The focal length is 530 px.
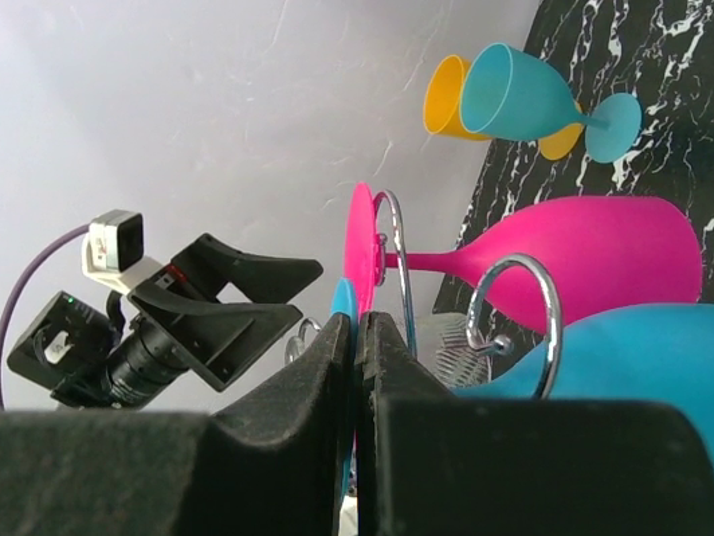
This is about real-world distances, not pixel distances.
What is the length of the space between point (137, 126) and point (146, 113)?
0.021m

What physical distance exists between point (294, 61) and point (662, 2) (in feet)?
1.387

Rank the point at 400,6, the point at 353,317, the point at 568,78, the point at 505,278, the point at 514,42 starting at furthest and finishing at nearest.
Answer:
the point at 514,42 → the point at 400,6 → the point at 568,78 → the point at 505,278 → the point at 353,317

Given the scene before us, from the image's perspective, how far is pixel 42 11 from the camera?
593mm

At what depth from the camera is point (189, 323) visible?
15.60 inches

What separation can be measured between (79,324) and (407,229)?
1.662ft

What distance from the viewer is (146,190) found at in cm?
70.6

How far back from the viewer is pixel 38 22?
23.48 inches

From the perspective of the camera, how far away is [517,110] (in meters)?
0.464

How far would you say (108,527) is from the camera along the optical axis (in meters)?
0.030

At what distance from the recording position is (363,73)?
0.705 meters

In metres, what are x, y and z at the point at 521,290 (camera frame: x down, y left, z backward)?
(0.011, -0.081, -0.257)

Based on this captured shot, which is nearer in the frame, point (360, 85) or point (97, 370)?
point (97, 370)

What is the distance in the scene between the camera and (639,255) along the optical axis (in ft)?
0.810

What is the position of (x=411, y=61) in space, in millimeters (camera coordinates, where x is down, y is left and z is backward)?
(-282, -74, -712)

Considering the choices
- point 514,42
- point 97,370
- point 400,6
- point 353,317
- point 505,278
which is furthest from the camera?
point 514,42

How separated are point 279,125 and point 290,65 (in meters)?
0.079

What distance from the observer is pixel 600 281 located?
247 mm

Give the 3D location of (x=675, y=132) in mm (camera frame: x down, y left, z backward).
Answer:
(-126, -297, -471)

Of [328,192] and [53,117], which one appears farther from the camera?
[328,192]

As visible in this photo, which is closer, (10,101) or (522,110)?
(522,110)

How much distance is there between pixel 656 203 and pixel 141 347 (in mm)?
382

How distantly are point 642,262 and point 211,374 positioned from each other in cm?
29.9
